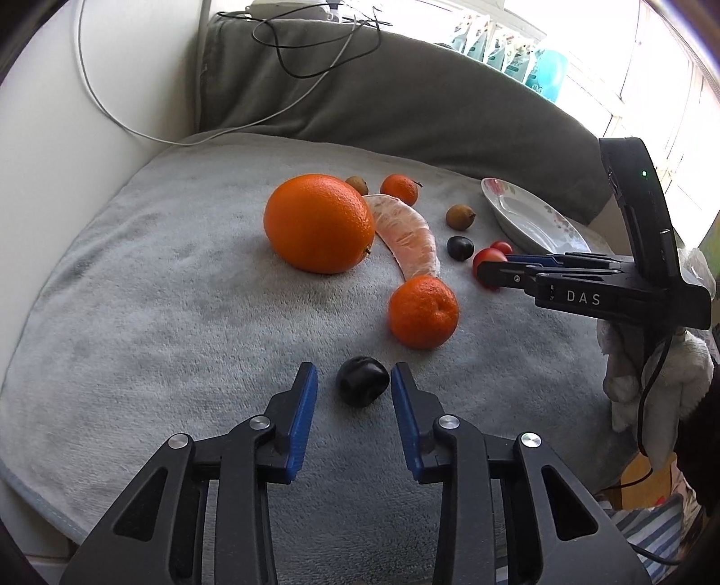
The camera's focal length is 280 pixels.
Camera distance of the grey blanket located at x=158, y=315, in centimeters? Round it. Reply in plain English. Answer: The photo places the grey blanket at a depth of 13 cm.
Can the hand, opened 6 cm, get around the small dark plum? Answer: Yes.
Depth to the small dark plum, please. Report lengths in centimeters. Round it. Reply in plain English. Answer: The estimated depth of the small dark plum from the camera is 12 cm.
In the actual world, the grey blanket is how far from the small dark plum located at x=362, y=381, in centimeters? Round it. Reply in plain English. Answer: The estimated distance from the small dark plum to the grey blanket is 12 cm.
